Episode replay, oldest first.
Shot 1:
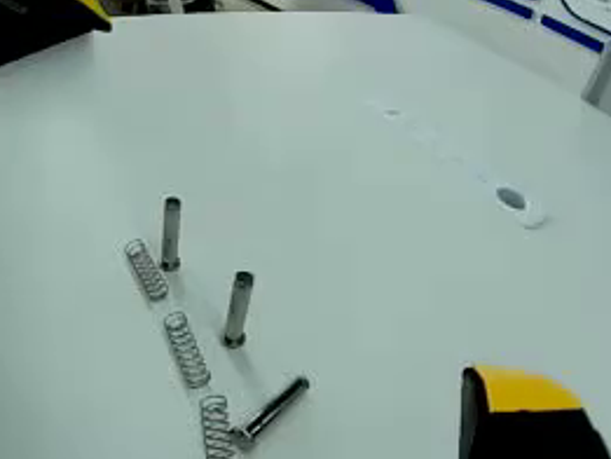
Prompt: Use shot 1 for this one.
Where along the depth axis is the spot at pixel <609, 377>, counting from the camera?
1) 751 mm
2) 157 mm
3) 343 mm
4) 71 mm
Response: 3

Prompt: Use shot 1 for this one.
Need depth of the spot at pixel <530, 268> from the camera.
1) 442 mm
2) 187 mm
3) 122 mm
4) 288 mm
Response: 1

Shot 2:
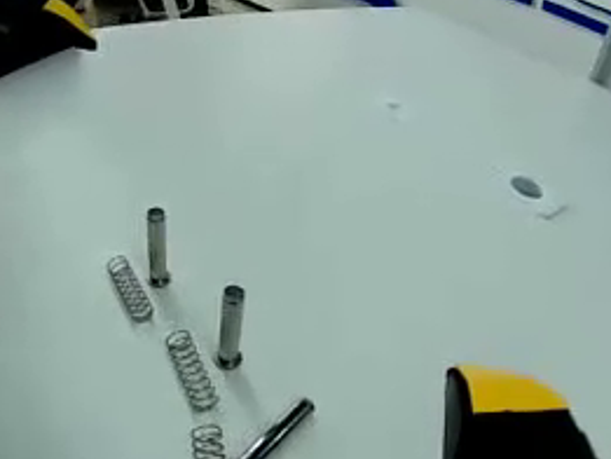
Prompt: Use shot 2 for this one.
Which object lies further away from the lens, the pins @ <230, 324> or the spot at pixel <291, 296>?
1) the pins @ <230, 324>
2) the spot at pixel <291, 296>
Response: 2

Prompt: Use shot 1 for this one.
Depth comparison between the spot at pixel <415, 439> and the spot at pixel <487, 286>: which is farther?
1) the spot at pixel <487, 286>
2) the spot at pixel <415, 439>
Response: 1

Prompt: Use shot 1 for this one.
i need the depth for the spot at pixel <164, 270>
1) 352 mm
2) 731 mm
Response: 1

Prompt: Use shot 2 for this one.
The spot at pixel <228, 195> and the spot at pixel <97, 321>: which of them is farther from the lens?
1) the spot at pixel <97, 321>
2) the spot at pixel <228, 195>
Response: 2

